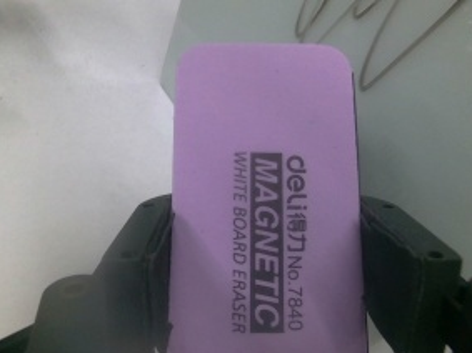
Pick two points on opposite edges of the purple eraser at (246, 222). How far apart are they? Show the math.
Real span ≈ 4.1 cm
Edges: (174, 222), (359, 222)
Apparent span = 359 − 174 = 185 px
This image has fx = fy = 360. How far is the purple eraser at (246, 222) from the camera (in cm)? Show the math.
Depth = focal length × real span / apparent span = 360 × 4.1 / 185 = 8.0 cm
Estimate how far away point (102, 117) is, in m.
0.243
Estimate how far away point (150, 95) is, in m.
0.256
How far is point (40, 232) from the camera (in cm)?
19.5
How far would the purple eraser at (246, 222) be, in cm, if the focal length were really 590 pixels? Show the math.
Depth = focal length × real span / apparent span = 590 × 4.1 / 185 = 13.1 cm
